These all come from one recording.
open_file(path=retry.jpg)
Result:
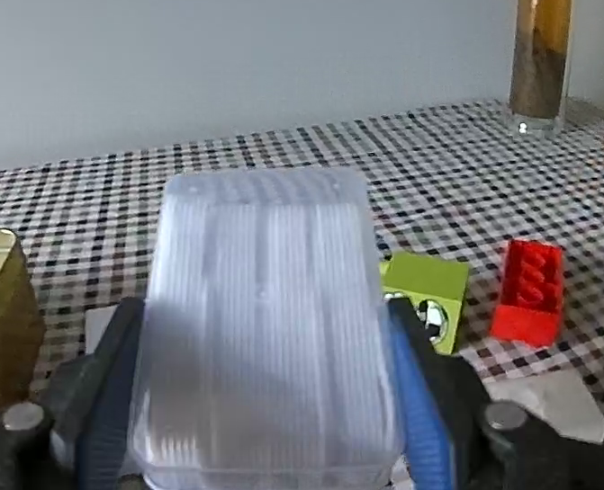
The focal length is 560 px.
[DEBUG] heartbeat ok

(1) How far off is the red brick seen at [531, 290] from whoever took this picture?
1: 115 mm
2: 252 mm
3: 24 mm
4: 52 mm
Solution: 2
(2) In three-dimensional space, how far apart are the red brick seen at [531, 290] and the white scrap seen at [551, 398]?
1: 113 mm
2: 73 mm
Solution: 2
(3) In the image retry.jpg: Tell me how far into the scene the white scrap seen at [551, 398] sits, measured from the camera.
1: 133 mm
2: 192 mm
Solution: 2
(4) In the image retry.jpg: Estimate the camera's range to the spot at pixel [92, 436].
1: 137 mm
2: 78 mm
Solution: 2
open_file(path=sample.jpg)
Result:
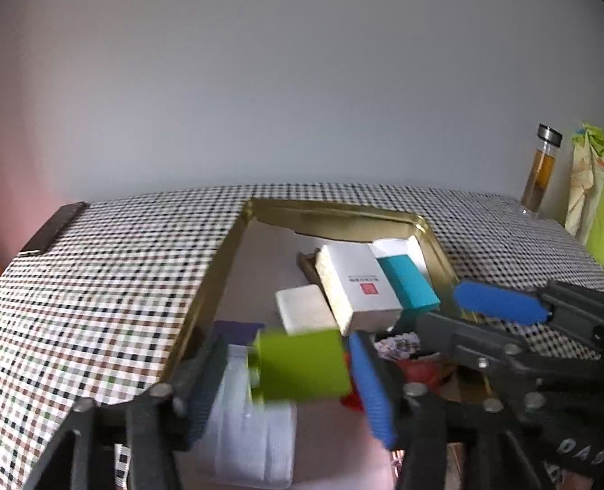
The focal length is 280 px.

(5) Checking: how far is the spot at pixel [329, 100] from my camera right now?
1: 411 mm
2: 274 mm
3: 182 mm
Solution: 1
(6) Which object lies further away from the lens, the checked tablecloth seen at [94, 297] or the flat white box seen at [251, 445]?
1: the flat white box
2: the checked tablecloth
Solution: 2
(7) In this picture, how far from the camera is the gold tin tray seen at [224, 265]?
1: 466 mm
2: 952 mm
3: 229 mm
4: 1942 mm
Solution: 3
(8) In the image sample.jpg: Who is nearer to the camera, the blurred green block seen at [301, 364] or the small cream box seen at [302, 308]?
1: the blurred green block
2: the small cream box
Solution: 1
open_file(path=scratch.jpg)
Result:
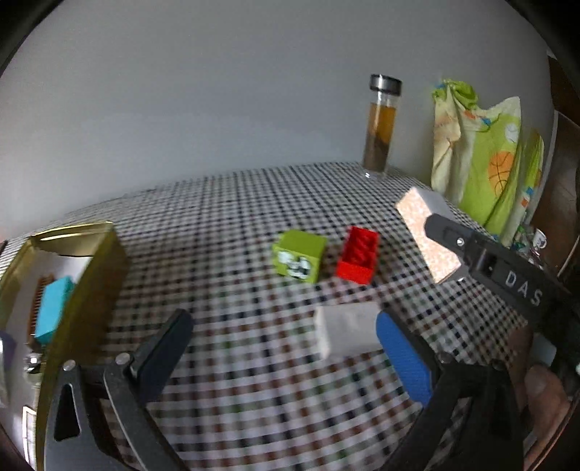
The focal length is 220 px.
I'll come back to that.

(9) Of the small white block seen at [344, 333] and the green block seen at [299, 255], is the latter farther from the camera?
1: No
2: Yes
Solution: 2
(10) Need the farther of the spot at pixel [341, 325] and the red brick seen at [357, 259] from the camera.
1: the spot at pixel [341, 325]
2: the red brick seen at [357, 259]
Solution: 2
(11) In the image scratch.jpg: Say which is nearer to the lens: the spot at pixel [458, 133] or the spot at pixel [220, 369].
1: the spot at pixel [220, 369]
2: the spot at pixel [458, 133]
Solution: 1
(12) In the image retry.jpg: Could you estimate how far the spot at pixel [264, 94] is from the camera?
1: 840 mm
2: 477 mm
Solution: 2
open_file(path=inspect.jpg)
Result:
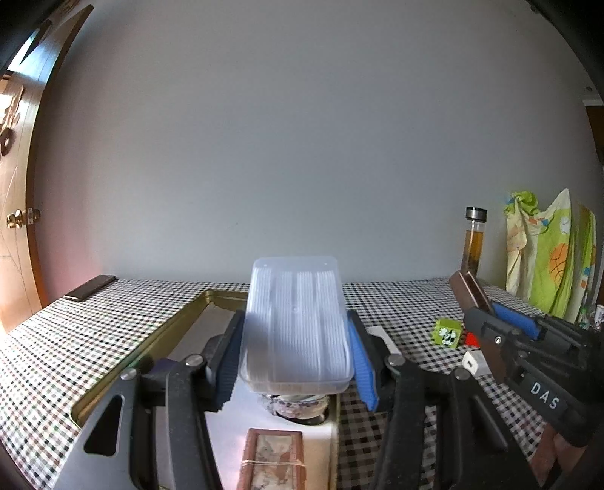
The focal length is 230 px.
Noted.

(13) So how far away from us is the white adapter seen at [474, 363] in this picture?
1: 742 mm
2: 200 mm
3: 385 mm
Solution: 2
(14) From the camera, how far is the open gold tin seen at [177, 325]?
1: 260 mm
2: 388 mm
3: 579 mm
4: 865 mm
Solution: 1
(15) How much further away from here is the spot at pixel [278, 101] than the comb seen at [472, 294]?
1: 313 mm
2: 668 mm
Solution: 1
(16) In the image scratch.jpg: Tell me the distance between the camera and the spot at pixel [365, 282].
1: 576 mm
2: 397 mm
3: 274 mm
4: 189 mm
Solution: 4
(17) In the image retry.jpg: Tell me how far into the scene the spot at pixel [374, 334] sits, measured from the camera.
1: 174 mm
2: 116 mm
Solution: 2
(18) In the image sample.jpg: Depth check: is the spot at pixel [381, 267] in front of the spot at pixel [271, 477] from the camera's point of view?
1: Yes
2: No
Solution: 2
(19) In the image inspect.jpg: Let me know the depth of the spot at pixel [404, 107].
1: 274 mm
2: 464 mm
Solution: 2
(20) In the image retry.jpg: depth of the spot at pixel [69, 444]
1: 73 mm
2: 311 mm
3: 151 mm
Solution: 1
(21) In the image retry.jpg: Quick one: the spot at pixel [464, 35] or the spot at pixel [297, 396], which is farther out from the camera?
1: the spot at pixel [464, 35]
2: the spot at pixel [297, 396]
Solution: 1
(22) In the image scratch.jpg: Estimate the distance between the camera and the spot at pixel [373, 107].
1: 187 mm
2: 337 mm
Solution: 2
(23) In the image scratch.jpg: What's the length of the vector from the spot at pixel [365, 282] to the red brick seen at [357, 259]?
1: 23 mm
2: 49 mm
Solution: 1
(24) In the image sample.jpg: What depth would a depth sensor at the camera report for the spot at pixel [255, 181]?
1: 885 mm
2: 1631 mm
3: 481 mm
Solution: 3
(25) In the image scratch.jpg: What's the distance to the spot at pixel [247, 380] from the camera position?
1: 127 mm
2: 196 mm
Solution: 1
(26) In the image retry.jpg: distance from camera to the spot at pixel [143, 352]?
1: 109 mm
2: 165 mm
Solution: 1
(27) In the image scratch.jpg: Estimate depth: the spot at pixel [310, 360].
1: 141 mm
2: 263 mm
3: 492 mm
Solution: 1
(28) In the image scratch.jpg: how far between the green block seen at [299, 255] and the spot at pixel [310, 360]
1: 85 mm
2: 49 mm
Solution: 1
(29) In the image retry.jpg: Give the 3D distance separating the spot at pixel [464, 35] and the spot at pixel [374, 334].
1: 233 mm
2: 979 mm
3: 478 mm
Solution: 3
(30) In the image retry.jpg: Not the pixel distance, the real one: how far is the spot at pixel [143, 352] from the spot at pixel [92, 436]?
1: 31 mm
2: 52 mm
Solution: 1
